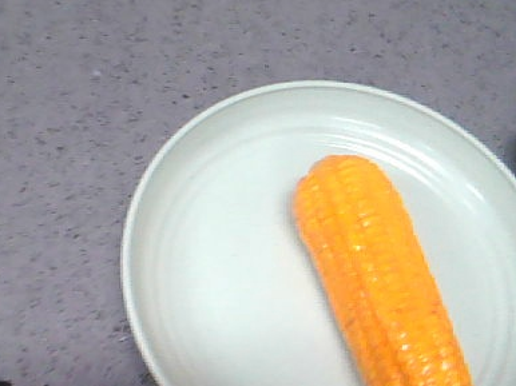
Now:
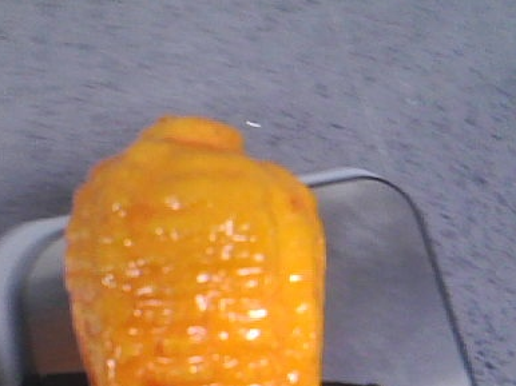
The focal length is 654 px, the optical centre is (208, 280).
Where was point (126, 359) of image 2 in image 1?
out of view
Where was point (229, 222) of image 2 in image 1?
out of view
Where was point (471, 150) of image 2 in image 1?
out of view
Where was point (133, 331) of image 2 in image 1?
out of view
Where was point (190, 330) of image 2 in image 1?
out of view
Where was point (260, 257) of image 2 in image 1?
out of view
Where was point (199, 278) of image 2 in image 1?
out of view
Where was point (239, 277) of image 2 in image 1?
out of view
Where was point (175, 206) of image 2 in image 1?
out of view
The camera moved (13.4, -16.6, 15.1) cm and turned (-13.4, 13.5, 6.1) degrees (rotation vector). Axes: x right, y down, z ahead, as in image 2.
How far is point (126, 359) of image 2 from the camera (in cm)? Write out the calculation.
In image 1: out of view, so can't triangulate
Depth ≈ 9.1 cm
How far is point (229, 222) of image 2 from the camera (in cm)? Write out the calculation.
In image 1: out of view, so can't triangulate
Depth ≈ 9.2 cm
